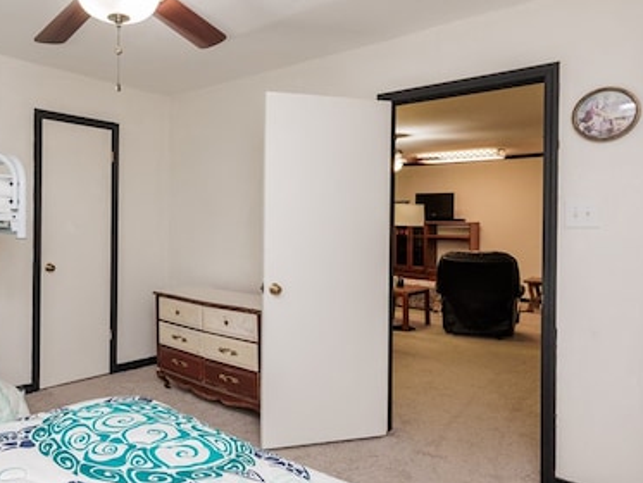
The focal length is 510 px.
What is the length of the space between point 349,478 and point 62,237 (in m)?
2.56

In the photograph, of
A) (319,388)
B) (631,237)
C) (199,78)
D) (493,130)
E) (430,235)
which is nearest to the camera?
(631,237)

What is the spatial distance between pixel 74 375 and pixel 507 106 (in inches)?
177

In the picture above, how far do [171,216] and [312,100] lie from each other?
2.05m

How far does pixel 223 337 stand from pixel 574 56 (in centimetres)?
251

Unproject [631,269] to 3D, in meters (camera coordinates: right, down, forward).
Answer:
(1.34, 0.12, 2.41)

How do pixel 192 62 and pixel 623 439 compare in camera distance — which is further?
pixel 192 62

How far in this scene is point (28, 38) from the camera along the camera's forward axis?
286cm

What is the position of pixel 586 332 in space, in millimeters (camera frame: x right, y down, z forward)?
(1205, 410, 2523)

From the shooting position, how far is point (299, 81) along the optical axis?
11.4 feet

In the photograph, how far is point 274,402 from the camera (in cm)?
286

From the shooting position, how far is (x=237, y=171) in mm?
3831

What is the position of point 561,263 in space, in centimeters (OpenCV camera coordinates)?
(112, 10, 257)

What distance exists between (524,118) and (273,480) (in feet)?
17.3

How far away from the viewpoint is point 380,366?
309cm

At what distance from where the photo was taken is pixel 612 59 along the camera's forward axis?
2.40 meters

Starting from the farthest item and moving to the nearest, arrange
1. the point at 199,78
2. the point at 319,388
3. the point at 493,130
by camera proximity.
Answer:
the point at 493,130 > the point at 199,78 > the point at 319,388

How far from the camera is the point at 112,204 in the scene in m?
3.89

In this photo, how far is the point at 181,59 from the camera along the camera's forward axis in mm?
3301

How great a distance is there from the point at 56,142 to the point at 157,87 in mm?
943

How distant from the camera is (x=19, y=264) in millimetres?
3299

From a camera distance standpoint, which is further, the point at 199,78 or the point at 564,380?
the point at 199,78
